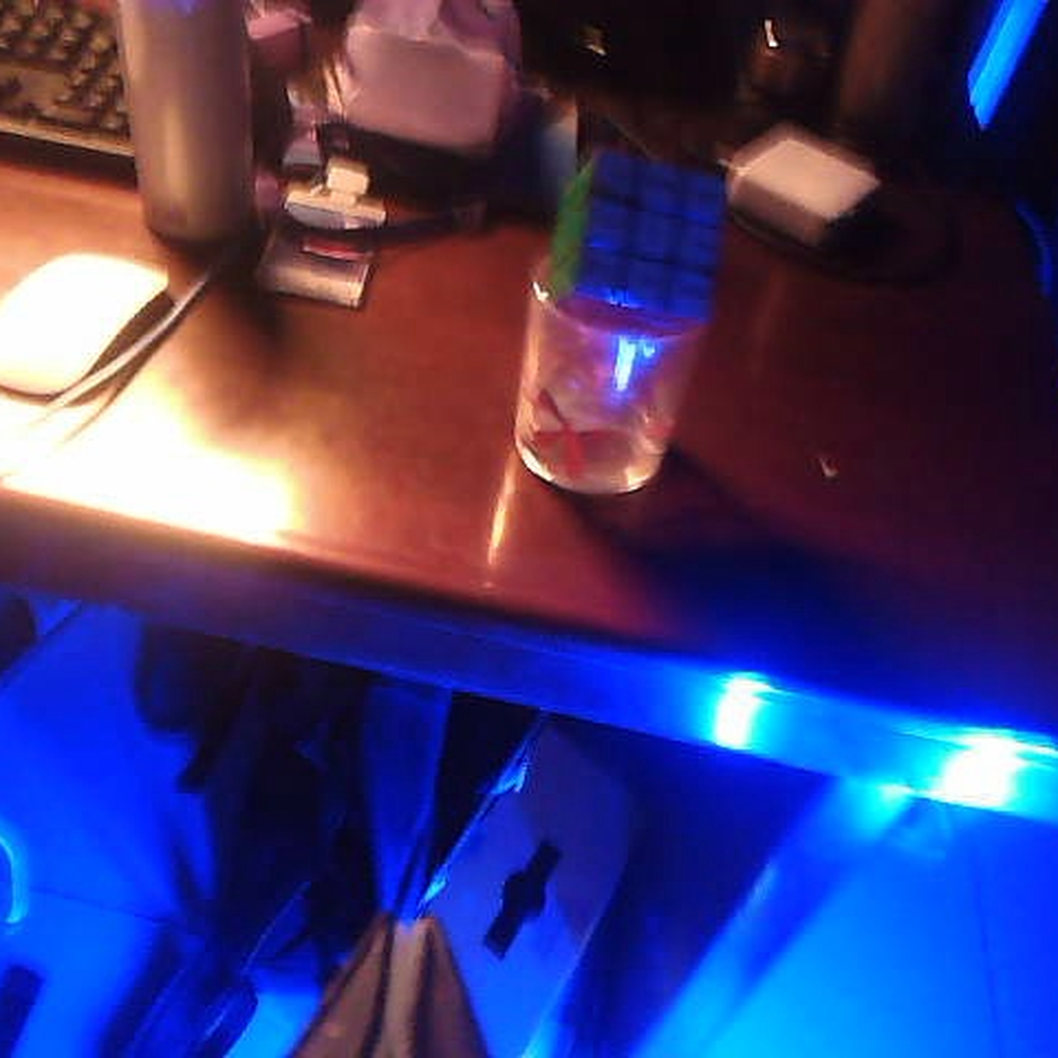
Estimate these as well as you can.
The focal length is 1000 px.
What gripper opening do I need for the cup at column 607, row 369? 7.4cm
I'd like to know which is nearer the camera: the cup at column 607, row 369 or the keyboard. the cup
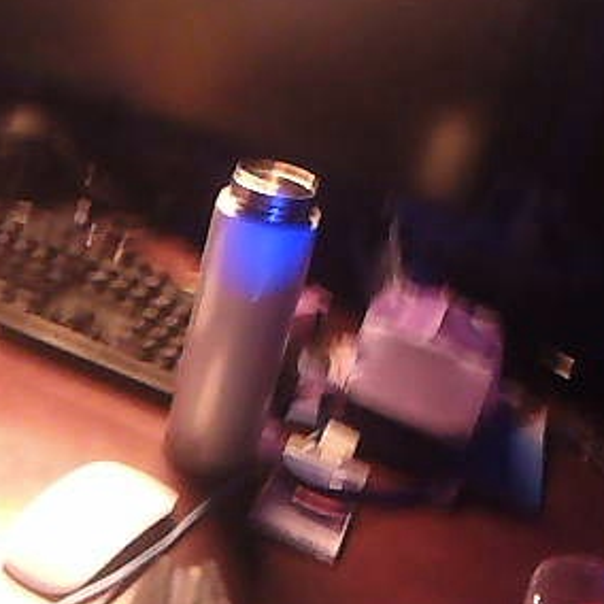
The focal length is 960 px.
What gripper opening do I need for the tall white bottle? 6.4cm
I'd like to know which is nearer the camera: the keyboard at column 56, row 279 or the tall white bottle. the tall white bottle
